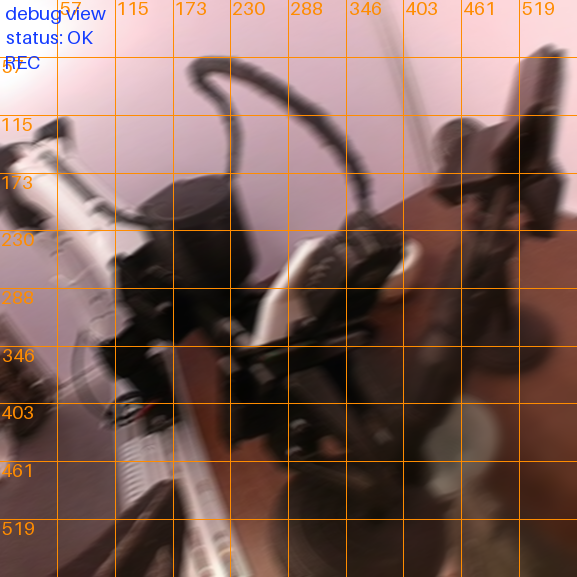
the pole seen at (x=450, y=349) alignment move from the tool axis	Right 4.8 cm; up 1.1 cm
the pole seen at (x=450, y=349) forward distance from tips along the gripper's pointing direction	5.6 cm
